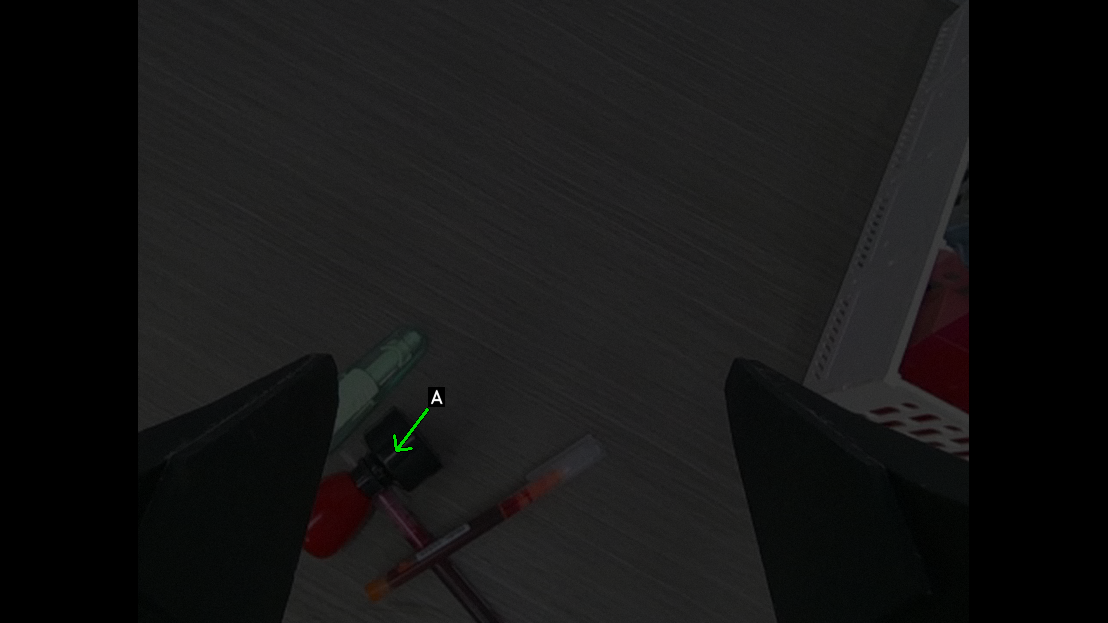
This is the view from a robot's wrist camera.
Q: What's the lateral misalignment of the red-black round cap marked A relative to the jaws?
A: 6.8 centimeters to the left
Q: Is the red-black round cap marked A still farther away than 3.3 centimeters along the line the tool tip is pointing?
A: yes
